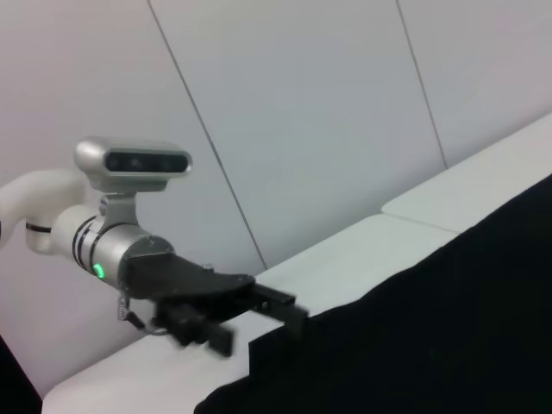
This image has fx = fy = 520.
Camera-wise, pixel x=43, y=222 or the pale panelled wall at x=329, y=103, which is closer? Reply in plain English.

Checking pixel x=43, y=222 against the pale panelled wall at x=329, y=103, the one with less depth is pixel x=43, y=222.

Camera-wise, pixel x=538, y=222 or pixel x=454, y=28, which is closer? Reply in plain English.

Checking pixel x=538, y=222 against pixel x=454, y=28, the one with less depth is pixel x=538, y=222.

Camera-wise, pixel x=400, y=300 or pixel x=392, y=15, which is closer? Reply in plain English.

Checking pixel x=400, y=300 against pixel x=392, y=15, the one with less depth is pixel x=400, y=300.

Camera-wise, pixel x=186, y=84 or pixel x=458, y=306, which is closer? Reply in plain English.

Checking pixel x=186, y=84 against pixel x=458, y=306, the one with less depth is pixel x=458, y=306.

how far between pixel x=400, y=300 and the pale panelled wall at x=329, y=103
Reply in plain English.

A string stretched from pixel x=400, y=300 to the pale panelled wall at x=329, y=103 would measure 416 millimeters.

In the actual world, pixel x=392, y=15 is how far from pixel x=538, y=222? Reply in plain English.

distance from pixel x=392, y=15 to pixel x=538, y=222 is roughly 443 millimeters

